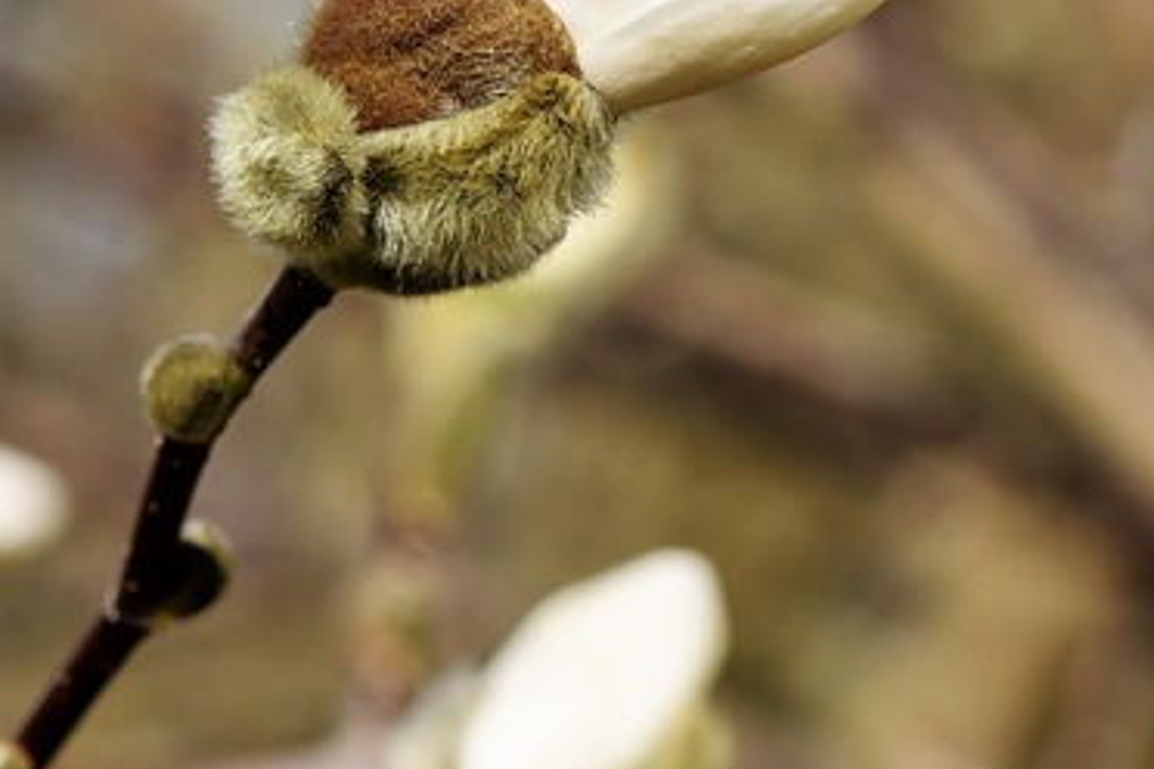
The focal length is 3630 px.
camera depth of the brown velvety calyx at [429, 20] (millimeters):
202
